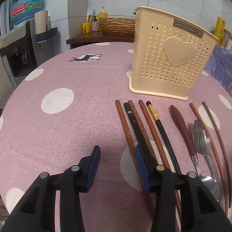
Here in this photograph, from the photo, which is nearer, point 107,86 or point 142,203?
point 142,203

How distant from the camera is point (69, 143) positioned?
13.3 cm

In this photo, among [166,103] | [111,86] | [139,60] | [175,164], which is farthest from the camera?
[111,86]

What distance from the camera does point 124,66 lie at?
27.8 cm

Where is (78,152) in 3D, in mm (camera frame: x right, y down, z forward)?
(-48, 46, 126)

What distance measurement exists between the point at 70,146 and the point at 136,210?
113mm

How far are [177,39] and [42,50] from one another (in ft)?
2.789

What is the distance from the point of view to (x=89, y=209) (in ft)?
0.273

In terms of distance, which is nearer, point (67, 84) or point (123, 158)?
point (123, 158)

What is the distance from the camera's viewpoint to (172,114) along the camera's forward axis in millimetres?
167

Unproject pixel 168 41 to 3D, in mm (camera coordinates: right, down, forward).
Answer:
(74, -107, 117)

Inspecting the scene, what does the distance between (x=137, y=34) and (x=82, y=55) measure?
0.274 m

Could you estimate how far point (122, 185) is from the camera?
0.104 m

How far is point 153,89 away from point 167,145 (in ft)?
0.358

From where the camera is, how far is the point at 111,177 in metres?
0.109

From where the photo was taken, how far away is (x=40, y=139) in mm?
132

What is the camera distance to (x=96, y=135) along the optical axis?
0.143 m

